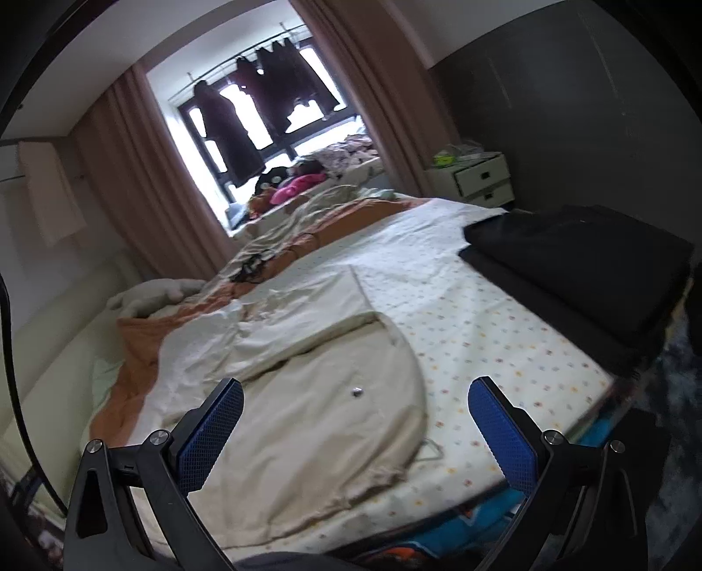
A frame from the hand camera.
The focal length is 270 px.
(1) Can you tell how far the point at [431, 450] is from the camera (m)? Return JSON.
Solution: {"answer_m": 0.26}
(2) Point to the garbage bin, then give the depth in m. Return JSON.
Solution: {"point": null, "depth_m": null}
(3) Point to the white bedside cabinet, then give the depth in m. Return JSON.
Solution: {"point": [478, 176], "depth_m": 1.36}
